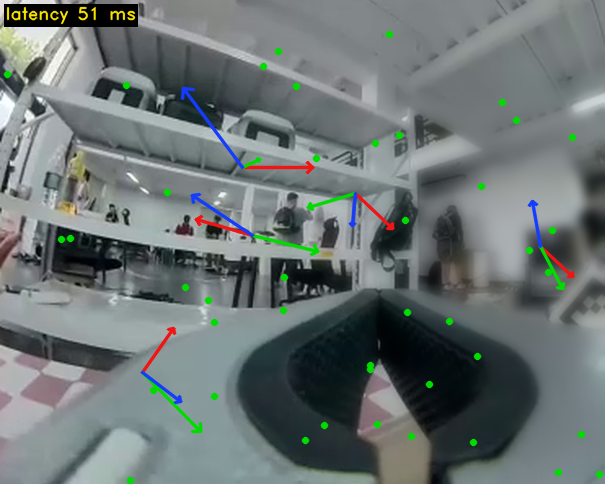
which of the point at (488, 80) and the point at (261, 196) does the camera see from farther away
My answer is the point at (261, 196).

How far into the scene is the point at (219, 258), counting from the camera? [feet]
I'd estimate 21.5 ft.

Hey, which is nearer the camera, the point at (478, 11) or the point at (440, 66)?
The closer one is the point at (478, 11).

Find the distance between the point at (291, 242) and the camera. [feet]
About 14.9 ft from the camera.

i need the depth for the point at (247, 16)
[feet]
5.0 ft, roughly.

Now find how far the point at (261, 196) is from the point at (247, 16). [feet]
My estimate is 22.0 ft.

